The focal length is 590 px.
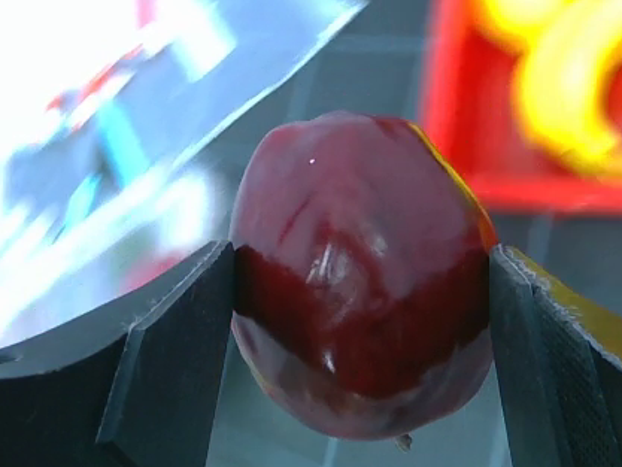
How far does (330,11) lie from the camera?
490 mm

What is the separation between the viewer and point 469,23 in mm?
360

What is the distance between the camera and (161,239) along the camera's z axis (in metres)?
0.518

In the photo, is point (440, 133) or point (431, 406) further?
point (440, 133)

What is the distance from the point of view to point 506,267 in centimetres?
12.4

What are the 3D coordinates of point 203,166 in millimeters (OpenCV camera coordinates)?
(-92, -59, 516)

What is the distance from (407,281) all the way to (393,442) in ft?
0.963

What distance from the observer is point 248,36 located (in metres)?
0.526

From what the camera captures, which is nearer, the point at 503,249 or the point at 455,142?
the point at 503,249

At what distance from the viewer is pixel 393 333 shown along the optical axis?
124mm

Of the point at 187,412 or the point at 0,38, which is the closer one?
the point at 187,412

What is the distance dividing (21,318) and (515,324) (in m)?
0.555

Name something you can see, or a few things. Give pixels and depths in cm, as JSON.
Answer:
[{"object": "dark red apple", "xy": [355, 236], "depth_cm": 12.5}]

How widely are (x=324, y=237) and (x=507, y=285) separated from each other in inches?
1.58

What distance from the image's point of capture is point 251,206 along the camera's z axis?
0.477 feet

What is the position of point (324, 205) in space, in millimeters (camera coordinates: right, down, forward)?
(3, -6, 130)

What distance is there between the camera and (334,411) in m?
0.133

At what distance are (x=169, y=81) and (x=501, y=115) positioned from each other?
32.1 cm
